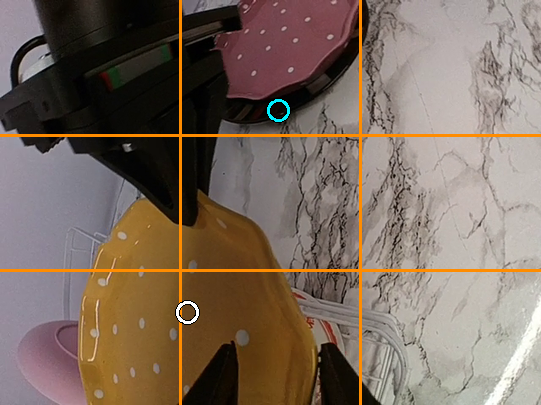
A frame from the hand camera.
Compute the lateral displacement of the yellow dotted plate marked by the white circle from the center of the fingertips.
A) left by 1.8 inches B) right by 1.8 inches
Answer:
A
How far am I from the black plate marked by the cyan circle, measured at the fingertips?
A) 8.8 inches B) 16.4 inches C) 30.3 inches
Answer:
A
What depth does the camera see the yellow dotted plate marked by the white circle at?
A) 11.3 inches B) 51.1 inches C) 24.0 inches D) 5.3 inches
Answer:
D
